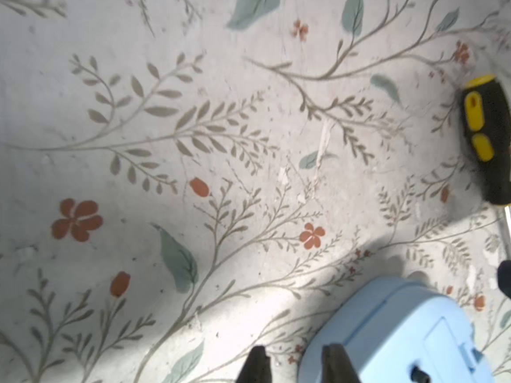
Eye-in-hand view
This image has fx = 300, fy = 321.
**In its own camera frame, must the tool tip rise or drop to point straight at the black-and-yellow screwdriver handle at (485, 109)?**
In the camera picture, the vertical way to aim at the black-and-yellow screwdriver handle is up.

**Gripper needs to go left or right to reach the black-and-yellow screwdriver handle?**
The black-and-yellow screwdriver handle is positioned to the gripper's right.

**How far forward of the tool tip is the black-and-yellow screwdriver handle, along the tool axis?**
Measured along the approach axis, the fingertips are short of the black-and-yellow screwdriver handle by 121 mm.

